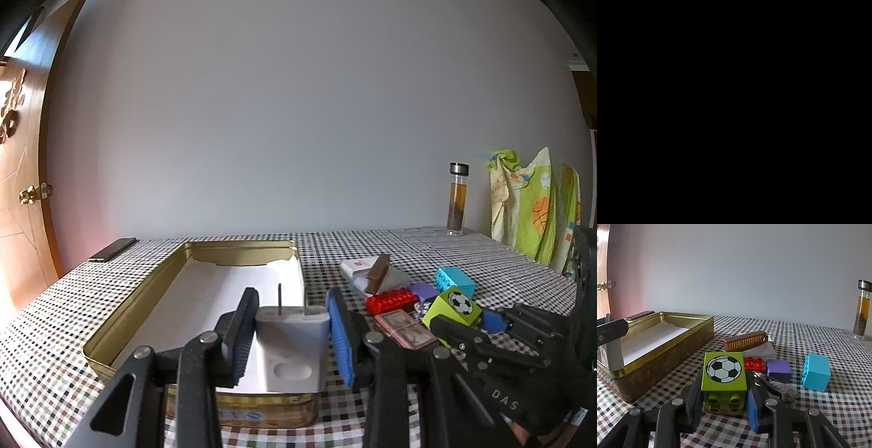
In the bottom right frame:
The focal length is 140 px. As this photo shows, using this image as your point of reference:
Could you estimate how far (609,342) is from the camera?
0.351 ft

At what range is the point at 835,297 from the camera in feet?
1.475

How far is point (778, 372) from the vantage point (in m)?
0.198

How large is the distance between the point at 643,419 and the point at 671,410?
0.062 feet

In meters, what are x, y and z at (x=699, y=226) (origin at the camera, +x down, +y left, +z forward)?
(-0.492, 0.147, 0.493)

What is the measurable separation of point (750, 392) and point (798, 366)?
192 mm

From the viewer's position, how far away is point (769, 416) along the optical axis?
0.231ft

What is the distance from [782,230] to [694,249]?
382 mm

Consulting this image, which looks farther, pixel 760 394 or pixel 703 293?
pixel 703 293

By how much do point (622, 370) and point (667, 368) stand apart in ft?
0.281

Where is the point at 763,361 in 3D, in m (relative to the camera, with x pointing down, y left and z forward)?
(0.041, -0.047, 0.228)

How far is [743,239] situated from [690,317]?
37.6cm

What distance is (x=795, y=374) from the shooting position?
224 mm

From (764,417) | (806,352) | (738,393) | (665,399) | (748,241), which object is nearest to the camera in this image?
(764,417)

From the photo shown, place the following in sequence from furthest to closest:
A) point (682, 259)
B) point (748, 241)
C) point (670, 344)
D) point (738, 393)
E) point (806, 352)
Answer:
point (682, 259)
point (748, 241)
point (806, 352)
point (670, 344)
point (738, 393)

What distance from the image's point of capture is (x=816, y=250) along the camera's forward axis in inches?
16.15

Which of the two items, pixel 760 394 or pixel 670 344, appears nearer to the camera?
pixel 760 394

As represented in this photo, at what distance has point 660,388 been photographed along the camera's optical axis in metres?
0.179

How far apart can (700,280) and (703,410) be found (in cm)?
55.8

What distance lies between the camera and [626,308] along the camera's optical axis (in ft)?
2.552

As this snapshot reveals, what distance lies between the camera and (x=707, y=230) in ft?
1.618

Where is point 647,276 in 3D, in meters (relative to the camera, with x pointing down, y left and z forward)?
(-0.341, 0.481, 0.650)

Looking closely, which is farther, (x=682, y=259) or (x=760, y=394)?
(x=682, y=259)
